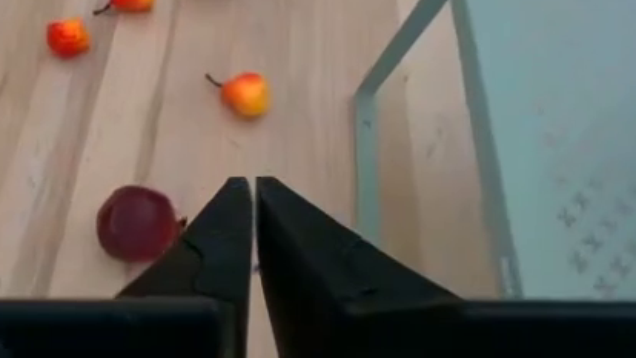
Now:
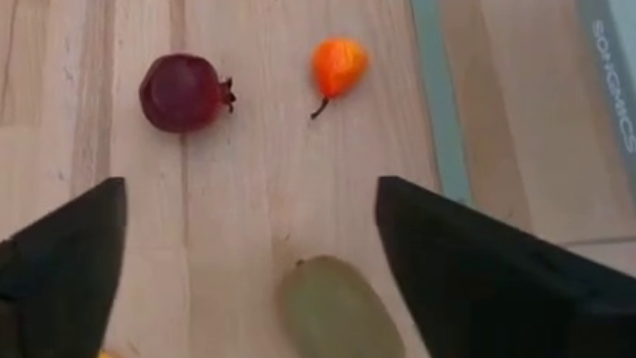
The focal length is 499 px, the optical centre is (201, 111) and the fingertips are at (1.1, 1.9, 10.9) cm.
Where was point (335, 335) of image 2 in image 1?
out of view
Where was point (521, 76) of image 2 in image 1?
[443, 263]
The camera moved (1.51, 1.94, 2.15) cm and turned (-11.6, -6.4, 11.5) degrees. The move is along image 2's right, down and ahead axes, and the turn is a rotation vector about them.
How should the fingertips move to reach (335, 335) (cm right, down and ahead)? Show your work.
Same point in image 1: out of view, so can't triangulate
Depth by eye ≈ 22.0 cm
Right of the camera ≈ 6.0 cm
Down from the camera ≈ 10.0 cm
Offset = (right, down, depth) - fingertips = (6.0, 10.0, 22.0) - (1.1, 1.9, 10.9) = (4.9, 8.1, 11.1) cm
Would closing now pinch that exact spot? no
